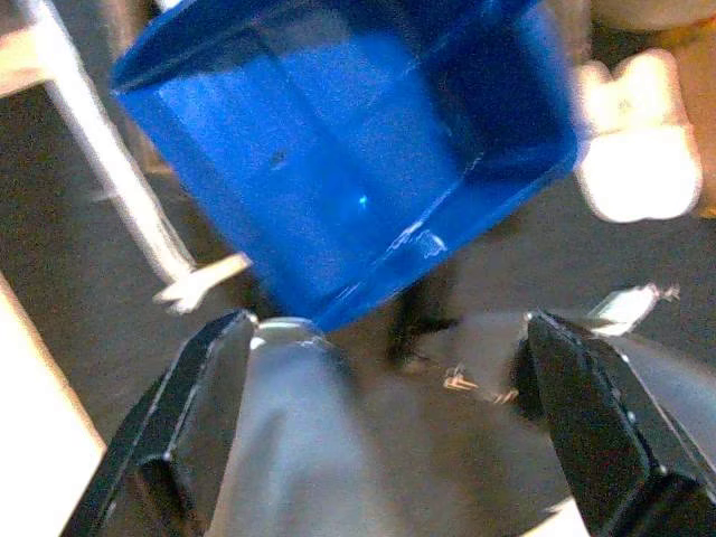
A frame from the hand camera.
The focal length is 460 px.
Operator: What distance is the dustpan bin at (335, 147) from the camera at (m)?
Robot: 0.440 m
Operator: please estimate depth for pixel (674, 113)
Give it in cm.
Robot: 74.7 cm
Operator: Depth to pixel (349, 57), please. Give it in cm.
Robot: 43.1 cm
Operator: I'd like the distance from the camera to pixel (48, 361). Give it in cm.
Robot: 58.7 cm
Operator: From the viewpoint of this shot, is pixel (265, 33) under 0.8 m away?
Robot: yes
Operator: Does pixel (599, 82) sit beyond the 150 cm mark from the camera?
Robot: no
